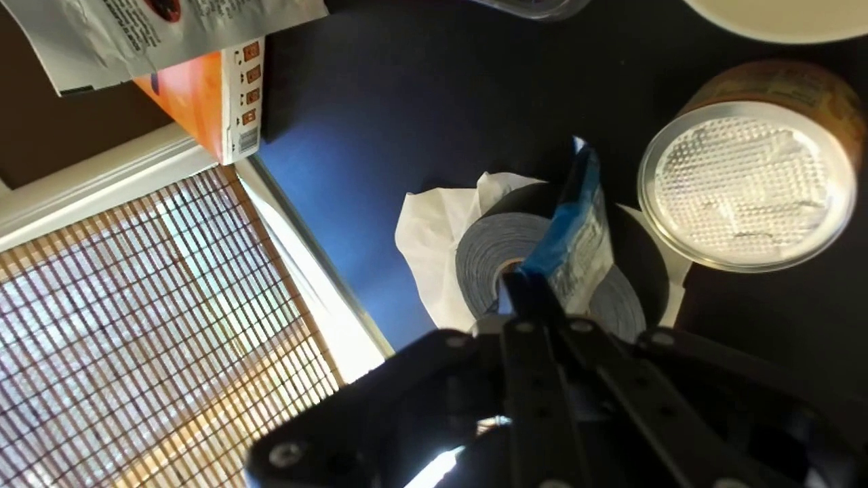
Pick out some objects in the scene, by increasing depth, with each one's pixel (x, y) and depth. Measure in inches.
- round tin can: [757, 172], 8.6 in
- white paper: [81, 45], 10.7 in
- white paper: [677, 267], 13.2 in
- gray tape roll: [510, 230], 13.8 in
- white paper: [431, 224], 18.5 in
- orange cardboard box: [216, 97], 19.0 in

